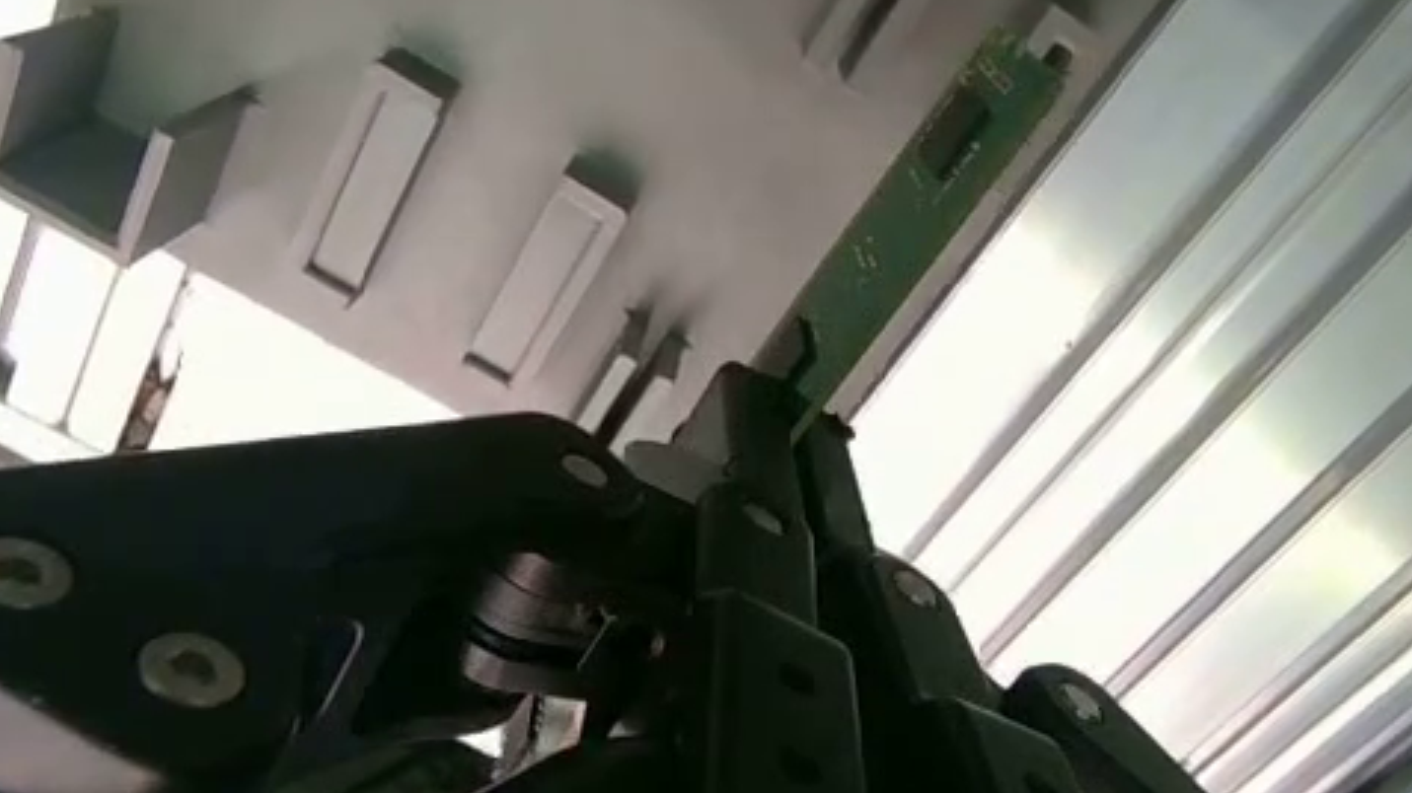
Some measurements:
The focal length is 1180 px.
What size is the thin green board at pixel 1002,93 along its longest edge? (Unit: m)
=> 0.053
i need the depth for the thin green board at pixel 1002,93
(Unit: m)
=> 0.156
